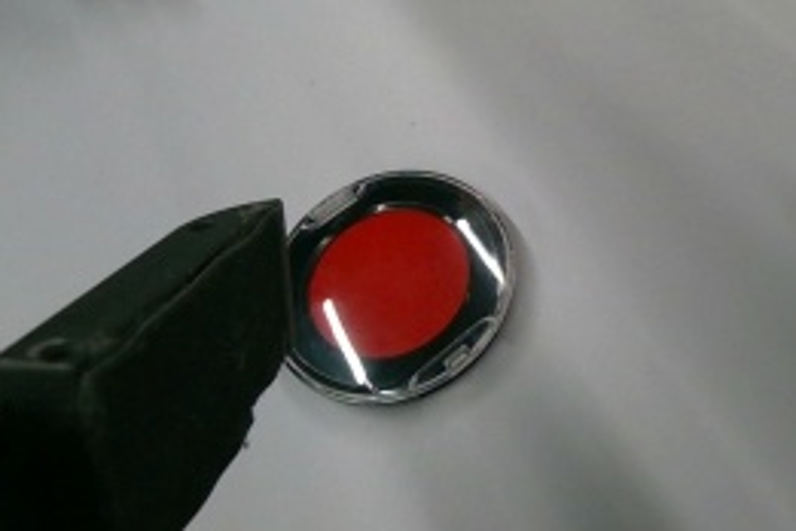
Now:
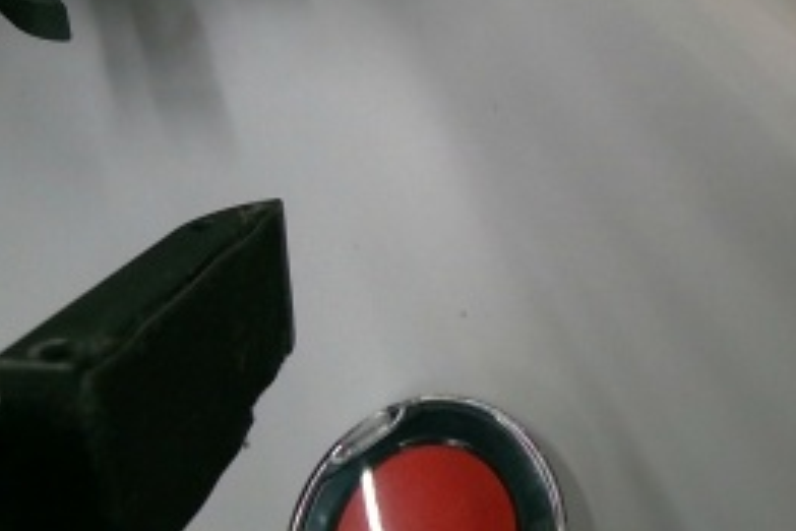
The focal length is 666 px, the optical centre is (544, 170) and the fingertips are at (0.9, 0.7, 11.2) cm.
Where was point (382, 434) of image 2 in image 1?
[346, 207]
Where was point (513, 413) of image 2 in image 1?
[466, 190]
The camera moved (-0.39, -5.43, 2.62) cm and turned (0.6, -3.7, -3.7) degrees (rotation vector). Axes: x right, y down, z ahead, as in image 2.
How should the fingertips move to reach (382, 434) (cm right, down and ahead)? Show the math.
In image 1: (346, 207)
Lens distortion: small
Without the rotation = (346, 207) rotated by (-0.6, 3.7, 3.7) degrees = (390, 202)
Disparity in y = 202 − 434 = -232 px
Pixels from centre = 202 − 170 = 32 px
Depth = (focal length × move down − pixels from centre × move ahead) ÷ disparity = (666 × (-5.43) − 32 × 2.62) ÷ (-232) = (-3616.38 − 83.84) ÷ (-232) = -3700.22 ÷ (-232) = 15.9 cm
Right of the camera = (x − centre x) × depth ÷ focal length = (382 − 544) × 15.9 ÷ 666 = -3.9 cm
Down from the camera = (y − centre y) × depth ÷ focal length = (434 − 170) × 15.9 ÷ 666 = 6.3 cm
Offset = (right, down, depth) − fingertips = (-3.9, 6.3, 15.9) − (0.9, 0.7, 11.2) = (-4.8, 5.6, 4.7) cm
Between the fingers? no
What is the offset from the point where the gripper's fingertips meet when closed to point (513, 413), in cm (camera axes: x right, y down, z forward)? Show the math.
In image 1: (466, 190)
Lens distortion: small
Without the rotation = (466, 190) rotated by (-0.6, 3.7, 3.7) degrees = (508, 193)
Disparity in y = 193 − 413 = -220 px
Pixels from centre = 193 − 170 = 23 px
Depth = (focal length × move down − pixels from centre × move ahead) ÷ disparity = (666 × (-5.43) − 23 × 2.62) ÷ (-220) = (-3616.38 − 60.26) ÷ (-220) = -3676.64 ÷ (-220) = 16.7 cm
Right of the camera = (x − centre x) × depth ÷ focal length = (513 − 544) × 16.7 ÷ 666 = -0.8 cm
Down from the camera = (y − centre y) × depth ÷ focal length = (413 − 170) × 16.7 ÷ 666 = 6.1 cm
Offset = (right, down, depth) − fingertips = (-0.8, 6.1, 16.7) − (0.9, 0.7, 11.2) = (-1.7, 5.4, 5.5) cm
Between the fingers? no
